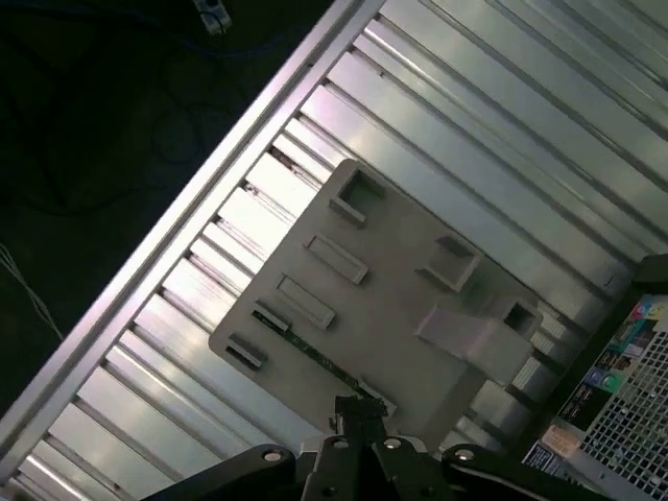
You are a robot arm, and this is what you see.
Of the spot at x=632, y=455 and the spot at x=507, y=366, the spot at x=507, y=366 is higher.
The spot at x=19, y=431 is 0.0 inches above the table.
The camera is 14.5 inches above the table.
